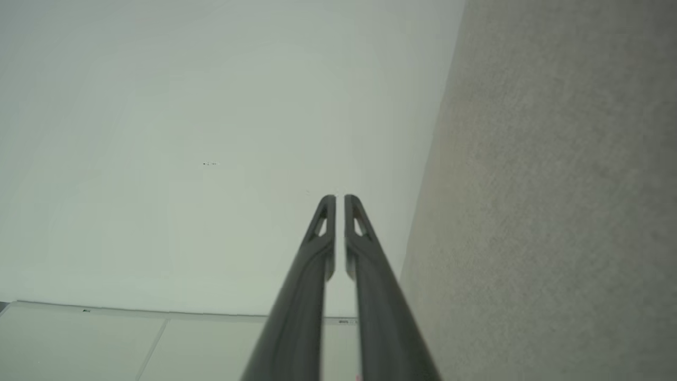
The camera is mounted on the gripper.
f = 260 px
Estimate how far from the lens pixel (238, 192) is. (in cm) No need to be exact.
72 centimeters.
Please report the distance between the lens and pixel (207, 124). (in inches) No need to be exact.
24 inches.
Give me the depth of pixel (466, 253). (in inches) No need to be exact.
10 inches.
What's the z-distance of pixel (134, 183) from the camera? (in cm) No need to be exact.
71 centimeters.
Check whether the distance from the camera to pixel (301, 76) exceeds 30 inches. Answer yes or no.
No.
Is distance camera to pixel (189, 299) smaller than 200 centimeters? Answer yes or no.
Yes.
